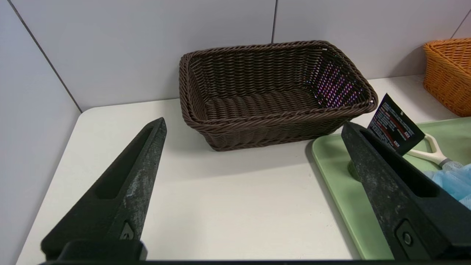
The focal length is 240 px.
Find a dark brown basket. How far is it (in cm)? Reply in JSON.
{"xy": [270, 94], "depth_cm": 50.1}
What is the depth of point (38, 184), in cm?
35.5
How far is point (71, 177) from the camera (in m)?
0.381
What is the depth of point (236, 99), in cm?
49.1
